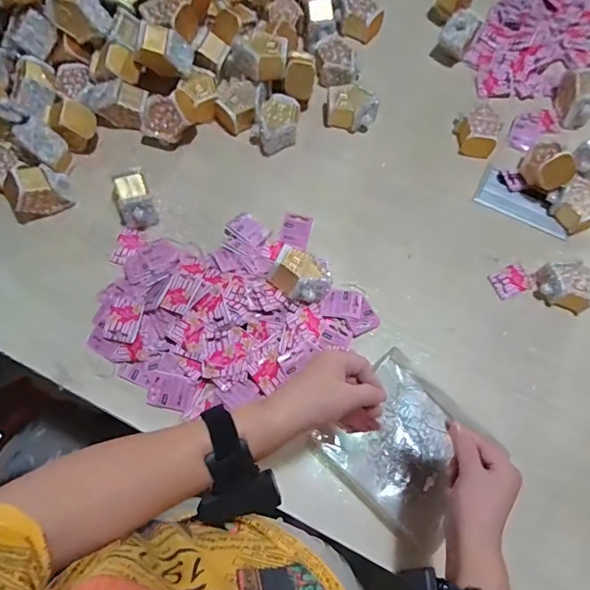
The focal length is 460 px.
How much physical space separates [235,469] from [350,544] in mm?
310

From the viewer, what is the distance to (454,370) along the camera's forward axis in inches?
25.90

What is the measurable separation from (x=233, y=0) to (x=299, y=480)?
0.771 m

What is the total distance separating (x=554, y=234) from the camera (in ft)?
2.406

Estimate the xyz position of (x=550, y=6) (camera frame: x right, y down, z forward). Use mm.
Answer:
(465, -516, 879)

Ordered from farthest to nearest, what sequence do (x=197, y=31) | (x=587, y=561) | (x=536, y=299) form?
(x=197, y=31) > (x=536, y=299) > (x=587, y=561)

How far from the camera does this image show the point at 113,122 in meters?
0.768

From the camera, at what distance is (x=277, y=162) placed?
820 millimetres

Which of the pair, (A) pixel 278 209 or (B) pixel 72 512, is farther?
(A) pixel 278 209

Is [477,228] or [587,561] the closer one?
[587,561]

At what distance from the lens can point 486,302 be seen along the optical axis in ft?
2.275

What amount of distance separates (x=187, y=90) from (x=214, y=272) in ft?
1.006

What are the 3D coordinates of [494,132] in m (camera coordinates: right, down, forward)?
(0.319, -0.253, 0.755)

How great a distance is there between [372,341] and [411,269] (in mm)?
134

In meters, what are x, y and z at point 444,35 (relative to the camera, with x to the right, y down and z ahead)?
(0.255, -0.431, 0.821)

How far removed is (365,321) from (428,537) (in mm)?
301

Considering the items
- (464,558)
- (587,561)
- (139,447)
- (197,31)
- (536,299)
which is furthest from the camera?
(197,31)

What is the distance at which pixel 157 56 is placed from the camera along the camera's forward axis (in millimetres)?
741

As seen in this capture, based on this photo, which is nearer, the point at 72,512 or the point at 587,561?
the point at 72,512

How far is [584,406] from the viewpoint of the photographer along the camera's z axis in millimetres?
625

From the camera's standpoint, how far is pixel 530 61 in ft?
2.719

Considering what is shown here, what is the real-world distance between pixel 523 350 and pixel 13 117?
0.830m

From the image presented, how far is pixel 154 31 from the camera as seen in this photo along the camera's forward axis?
2.390ft
